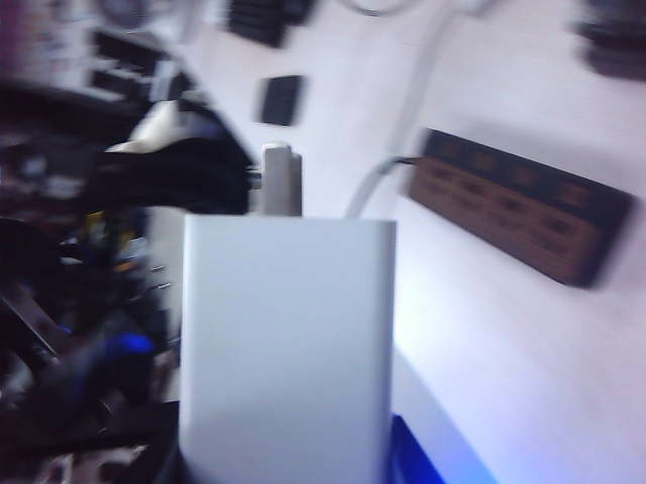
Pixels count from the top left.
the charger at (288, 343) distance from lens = 9.5cm
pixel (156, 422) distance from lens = 52.3cm
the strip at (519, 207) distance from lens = 34.6cm
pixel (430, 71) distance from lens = 50.6cm
